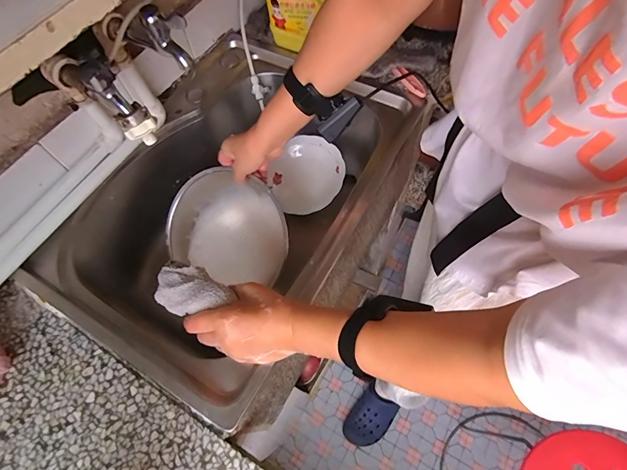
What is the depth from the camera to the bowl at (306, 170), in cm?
73.8
